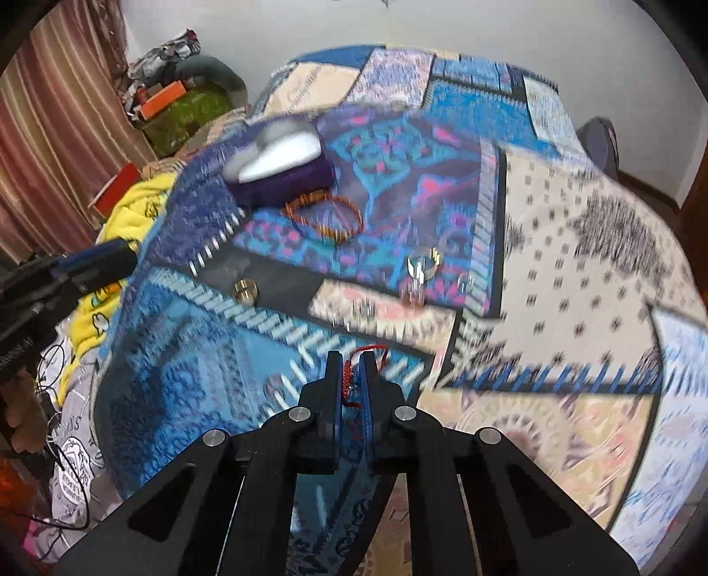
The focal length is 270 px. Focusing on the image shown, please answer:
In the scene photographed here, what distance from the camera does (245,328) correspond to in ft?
0.54

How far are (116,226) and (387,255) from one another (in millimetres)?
563

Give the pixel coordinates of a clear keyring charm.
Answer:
(413, 271)

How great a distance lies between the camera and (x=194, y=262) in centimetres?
19.8

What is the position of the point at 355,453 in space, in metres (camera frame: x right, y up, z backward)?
(0.005, -0.077, -0.116)

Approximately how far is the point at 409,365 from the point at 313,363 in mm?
52

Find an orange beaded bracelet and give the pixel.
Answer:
(328, 217)

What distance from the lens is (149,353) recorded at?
0.16 metres

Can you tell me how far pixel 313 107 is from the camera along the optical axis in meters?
0.48

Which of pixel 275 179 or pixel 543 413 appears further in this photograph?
pixel 275 179

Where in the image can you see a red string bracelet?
[347,382]

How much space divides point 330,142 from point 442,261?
16.5cm

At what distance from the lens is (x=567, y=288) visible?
122mm

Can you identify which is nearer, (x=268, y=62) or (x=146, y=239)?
(x=146, y=239)

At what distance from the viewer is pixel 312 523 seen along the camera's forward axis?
9.1cm

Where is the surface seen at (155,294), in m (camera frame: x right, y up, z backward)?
(-0.155, -0.001, -0.186)

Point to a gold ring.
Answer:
(244, 290)

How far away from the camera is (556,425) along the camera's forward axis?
3.22 inches

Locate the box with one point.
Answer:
(283, 164)

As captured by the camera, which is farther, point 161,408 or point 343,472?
point 161,408

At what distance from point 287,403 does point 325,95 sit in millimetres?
607

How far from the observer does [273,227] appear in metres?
0.21
